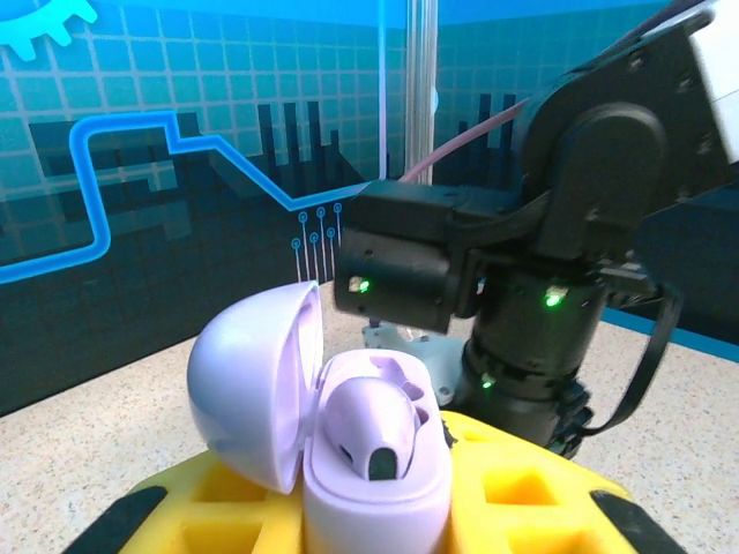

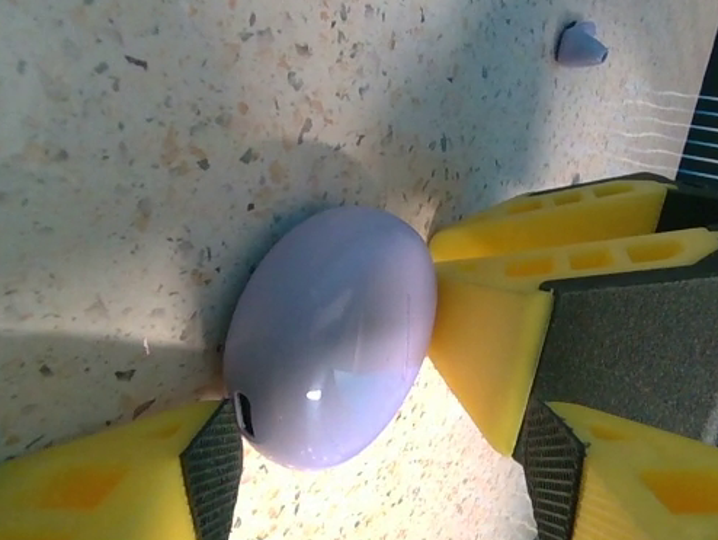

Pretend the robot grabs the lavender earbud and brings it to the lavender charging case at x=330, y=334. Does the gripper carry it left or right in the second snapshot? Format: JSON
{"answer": "left"}
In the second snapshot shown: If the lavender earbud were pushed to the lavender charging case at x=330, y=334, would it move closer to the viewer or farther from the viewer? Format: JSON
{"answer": "closer"}
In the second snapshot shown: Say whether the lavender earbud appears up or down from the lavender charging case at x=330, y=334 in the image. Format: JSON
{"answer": "up"}
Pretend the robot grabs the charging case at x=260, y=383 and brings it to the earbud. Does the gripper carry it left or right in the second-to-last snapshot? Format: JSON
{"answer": "right"}
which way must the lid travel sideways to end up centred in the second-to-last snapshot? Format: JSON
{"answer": "right"}
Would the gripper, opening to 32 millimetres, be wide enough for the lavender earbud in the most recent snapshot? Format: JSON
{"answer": true}
